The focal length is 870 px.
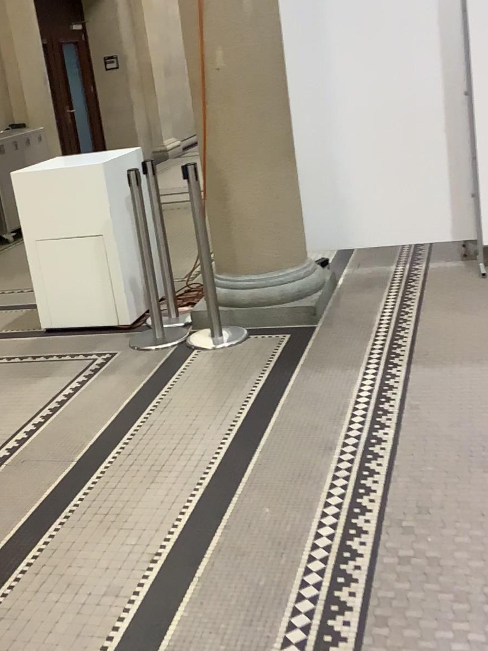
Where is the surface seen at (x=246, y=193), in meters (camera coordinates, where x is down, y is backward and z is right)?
(-0.71, -4.66, 0.02)

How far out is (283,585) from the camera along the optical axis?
256 cm

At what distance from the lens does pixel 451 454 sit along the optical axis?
3.18 metres

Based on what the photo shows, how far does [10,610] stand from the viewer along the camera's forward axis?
2584 millimetres

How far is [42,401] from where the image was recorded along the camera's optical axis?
13.5ft

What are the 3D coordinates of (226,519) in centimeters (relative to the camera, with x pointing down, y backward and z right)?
(64, -293, -6)

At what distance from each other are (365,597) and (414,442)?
0.94 m

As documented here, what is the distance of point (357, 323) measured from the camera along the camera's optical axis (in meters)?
4.65

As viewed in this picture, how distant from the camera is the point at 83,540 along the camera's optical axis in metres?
2.91

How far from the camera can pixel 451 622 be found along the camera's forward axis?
91.8 inches

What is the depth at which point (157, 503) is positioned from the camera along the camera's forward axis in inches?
121

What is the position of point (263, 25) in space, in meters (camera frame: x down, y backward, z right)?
(-1.57, -4.46, 0.10)

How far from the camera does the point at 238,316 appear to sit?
4923mm
